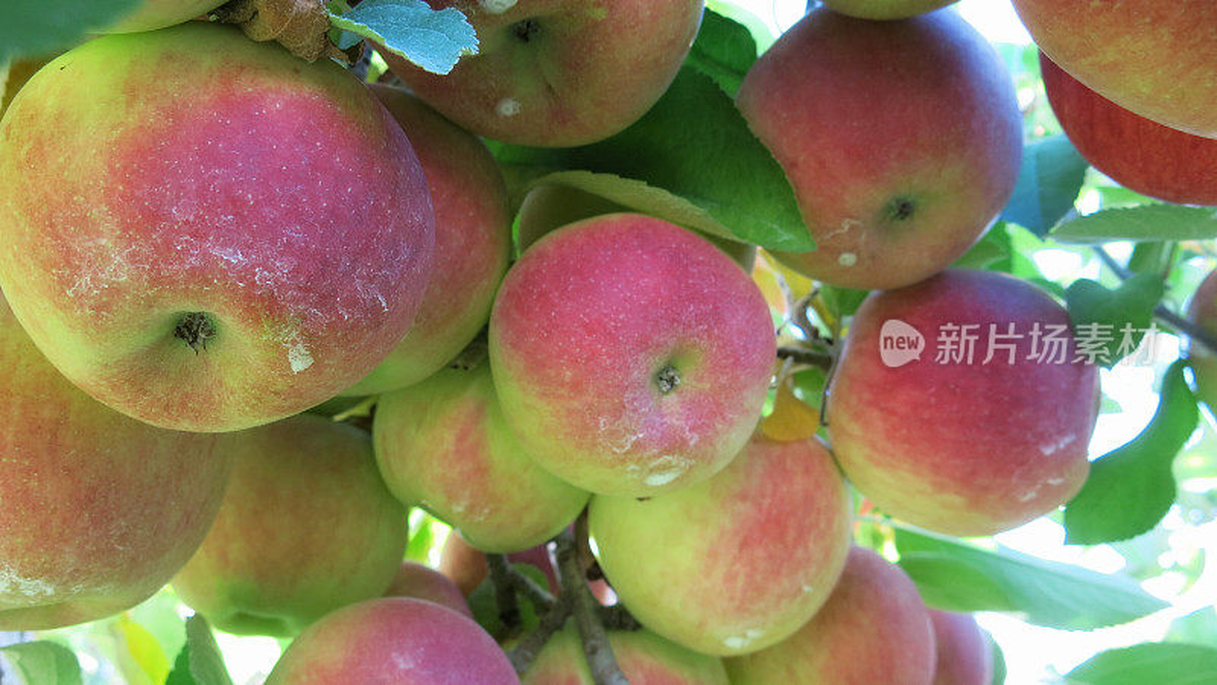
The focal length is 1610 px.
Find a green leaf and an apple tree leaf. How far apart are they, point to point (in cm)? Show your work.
Green leaf: at (680, 168), depth: about 39.9 cm
Apple tree leaf: at (1018, 583), depth: about 48.6 cm
Difference in the image plane: about 15.7 cm
Depth difference = 48.6 - 39.9 = 8.7 cm
Distance = sqrt(difference in the image plane^2 + depth difference^2) = sqrt(15.7^2 + 8.7^2) = 17.9 cm
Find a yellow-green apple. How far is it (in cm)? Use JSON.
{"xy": [454, 244], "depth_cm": 36.9}
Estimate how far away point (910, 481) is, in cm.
42.7
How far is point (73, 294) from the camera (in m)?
0.293
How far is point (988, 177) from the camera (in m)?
0.415
